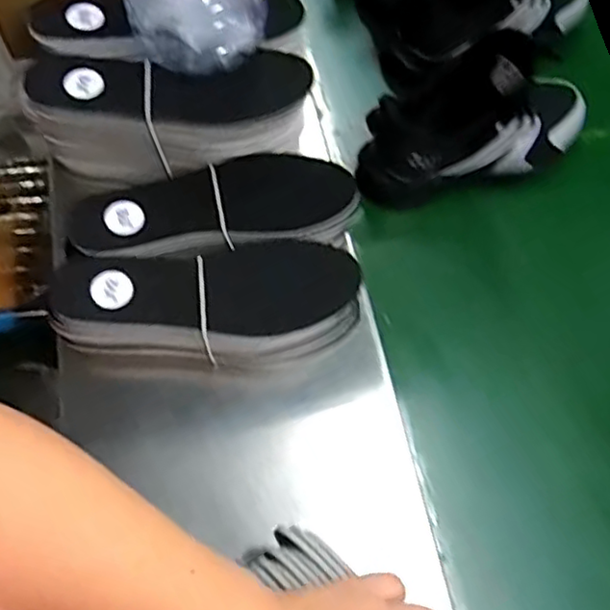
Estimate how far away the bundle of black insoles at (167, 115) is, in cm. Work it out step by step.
Edge pixels: (21, 94), (311, 88)
True size parallel to the image plane ≈ 23.4 cm
Apparent size = √((311 − 21)² + (94 − 88)²) = 290 px
Focal length ≈ 650 px
Depth = focal length × true size / apparent size = 650 × 23.4 / 290 = 52.4 cm
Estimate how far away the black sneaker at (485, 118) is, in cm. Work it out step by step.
Edge pixels: (367, 198), (572, 83)
True size parallel to the image plane ≈ 20.0 cm
Apparent size = √((572 − 367)² + (198 − 83)²) = 235 px
Depth = focal length × true size / apparent size = 650 × 20.0 / 235 = 55.3 cm
